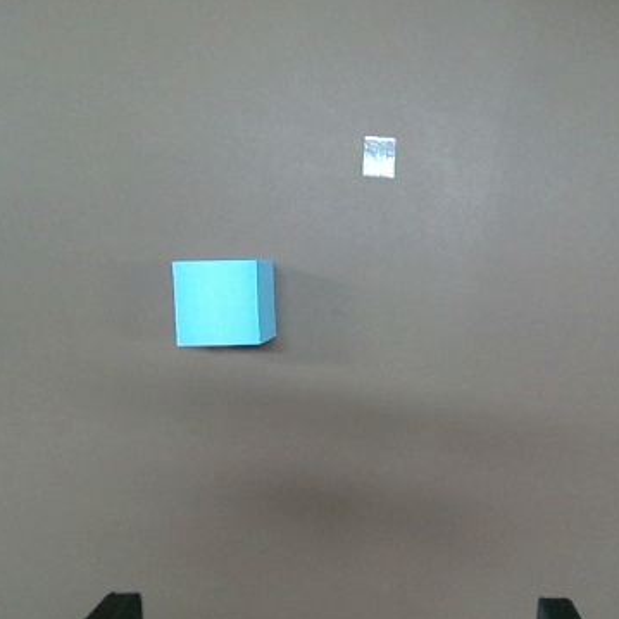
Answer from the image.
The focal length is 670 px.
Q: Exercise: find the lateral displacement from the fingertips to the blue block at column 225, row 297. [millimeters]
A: left: 103
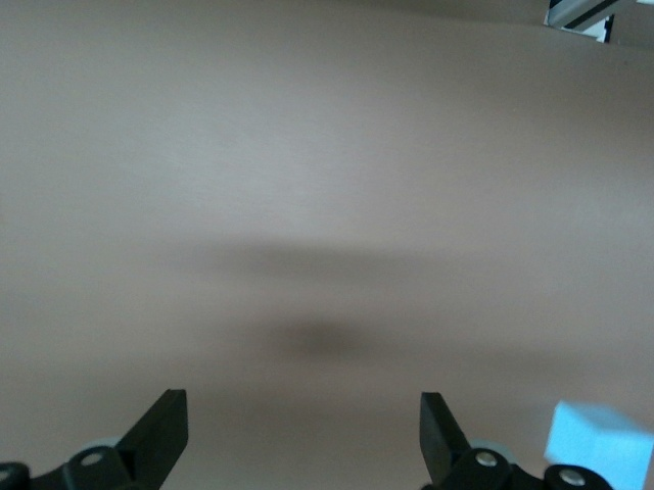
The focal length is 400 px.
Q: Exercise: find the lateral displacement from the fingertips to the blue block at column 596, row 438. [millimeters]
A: right: 262
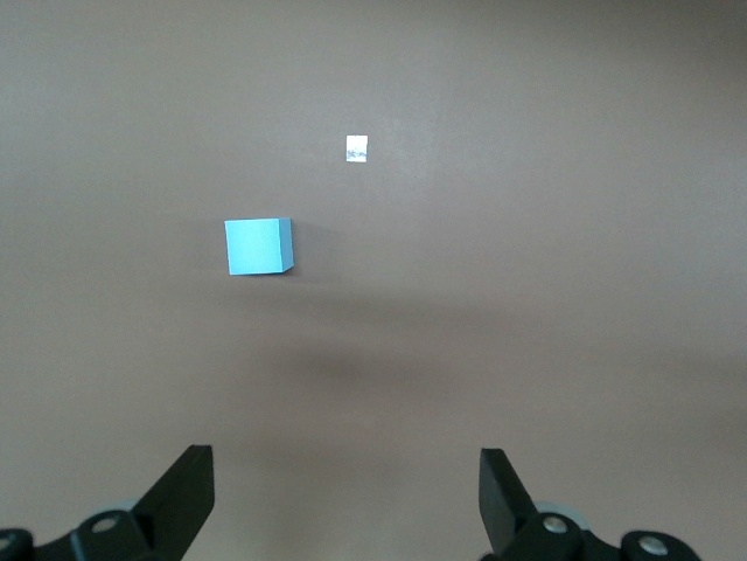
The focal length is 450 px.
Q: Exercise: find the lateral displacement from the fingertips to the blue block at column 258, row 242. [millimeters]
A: left: 121
